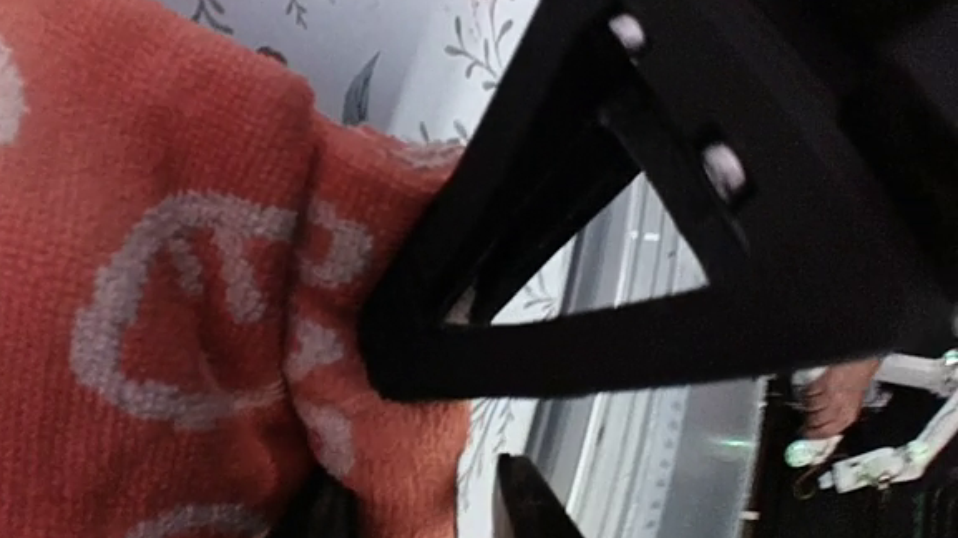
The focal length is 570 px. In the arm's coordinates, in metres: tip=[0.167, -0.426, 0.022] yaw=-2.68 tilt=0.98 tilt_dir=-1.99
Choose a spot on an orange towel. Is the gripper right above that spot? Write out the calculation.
Orange towel: at (145, 246)
Where the gripper would land: (346, 453)
Error right in the image: about -0.047 m
Error up in the image: about 0.041 m
Image right, in the arm's axes = (cos(yaw), sin(yaw)) = (cos(-2.68), sin(-2.68)) = (-0.895, -0.445)
Image up, in the arm's axes = (-sin(yaw), cos(yaw)) = (0.445, -0.895)
Move = error right * image right + error up * image up = -0.047 * (-0.895, -0.445) + 0.041 * (0.445, -0.895) = (0.060, -0.016) m
Goal = tip + move = (0.167, -0.426) + (0.060, -0.016) = (0.227, -0.442) m
Distance to move = sqrt(0.060^2 + (-0.016)^2) = 0.062 m
Lined up (within 0.02 m)? 0.062 >= 0.02, so no
